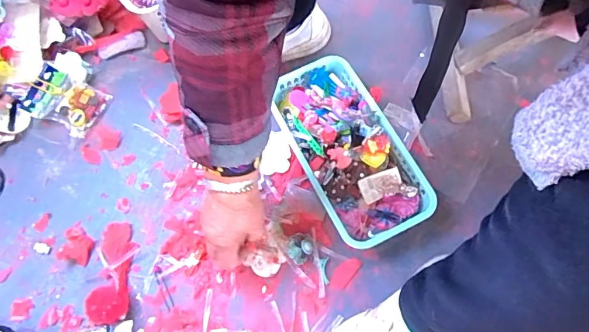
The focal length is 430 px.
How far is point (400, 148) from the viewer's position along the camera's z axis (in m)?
0.57

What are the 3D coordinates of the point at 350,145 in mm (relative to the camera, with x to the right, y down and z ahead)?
(75, -27, 576)

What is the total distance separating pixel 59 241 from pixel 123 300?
0.14 m

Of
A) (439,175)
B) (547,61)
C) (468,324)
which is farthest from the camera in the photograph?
(547,61)

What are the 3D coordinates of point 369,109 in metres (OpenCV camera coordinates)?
(0.102, -0.078, 0.588)

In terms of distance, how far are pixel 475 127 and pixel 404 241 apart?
0.20 metres

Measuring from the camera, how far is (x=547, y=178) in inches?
7.66

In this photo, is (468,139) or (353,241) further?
(468,139)

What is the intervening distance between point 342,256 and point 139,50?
0.46 metres

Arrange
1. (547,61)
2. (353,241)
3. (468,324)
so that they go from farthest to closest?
(547,61)
(353,241)
(468,324)

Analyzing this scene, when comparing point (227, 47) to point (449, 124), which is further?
point (449, 124)

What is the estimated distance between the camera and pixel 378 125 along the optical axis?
1.922ft

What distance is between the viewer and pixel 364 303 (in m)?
0.54

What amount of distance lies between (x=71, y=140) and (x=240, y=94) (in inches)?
15.03

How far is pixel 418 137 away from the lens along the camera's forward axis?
616 mm

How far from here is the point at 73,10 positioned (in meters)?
0.67

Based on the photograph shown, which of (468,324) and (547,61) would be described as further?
(547,61)

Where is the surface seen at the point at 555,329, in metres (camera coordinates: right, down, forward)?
(0.137, 0.086, 0.226)

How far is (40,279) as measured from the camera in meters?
0.57

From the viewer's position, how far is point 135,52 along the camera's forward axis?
0.70 metres

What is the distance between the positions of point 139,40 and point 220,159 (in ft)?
1.28

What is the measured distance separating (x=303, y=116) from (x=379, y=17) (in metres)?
0.24

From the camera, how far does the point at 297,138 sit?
59.9 cm
